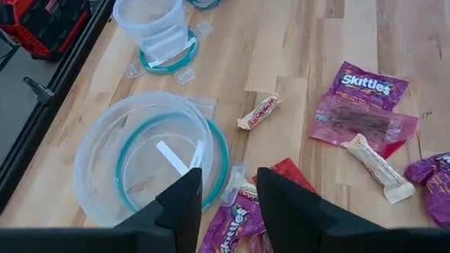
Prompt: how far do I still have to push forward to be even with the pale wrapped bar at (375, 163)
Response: 6.3 in.

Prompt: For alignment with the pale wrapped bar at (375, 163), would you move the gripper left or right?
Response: Right.

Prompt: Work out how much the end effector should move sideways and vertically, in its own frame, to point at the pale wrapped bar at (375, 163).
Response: Right: 7.2 in, then down: 2.8 in.

